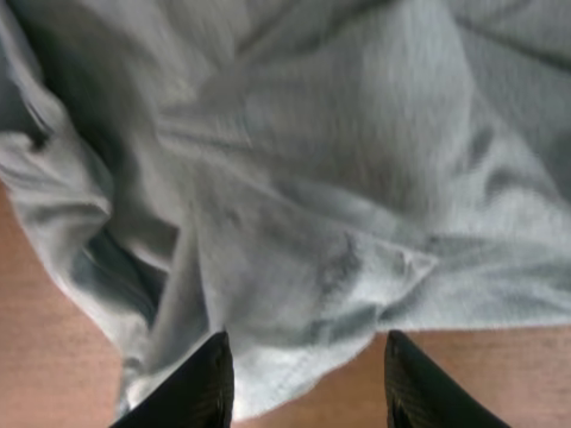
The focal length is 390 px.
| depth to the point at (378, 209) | 10.5 centimetres |
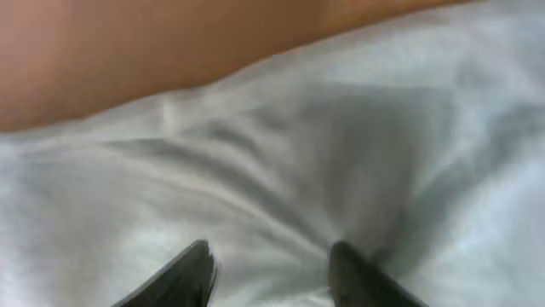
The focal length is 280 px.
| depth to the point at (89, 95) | 16.4 centimetres |
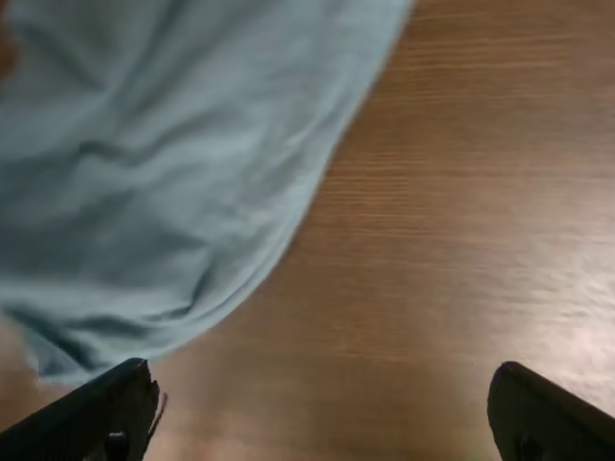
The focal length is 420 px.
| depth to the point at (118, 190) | 23.1 centimetres |
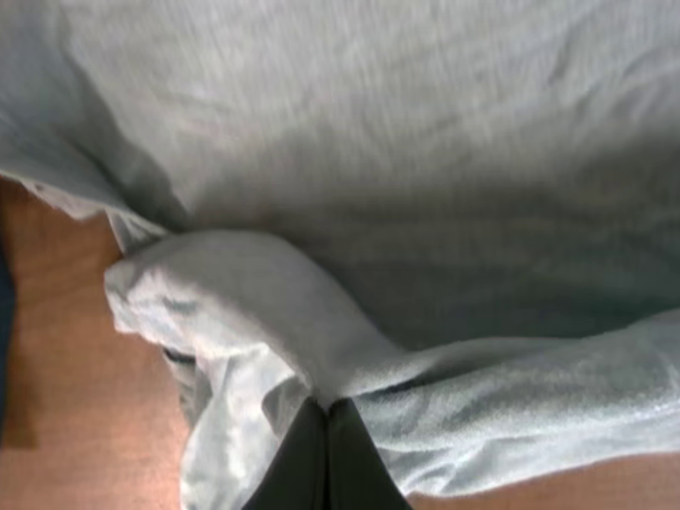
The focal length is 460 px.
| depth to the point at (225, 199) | 17.3 centimetres |
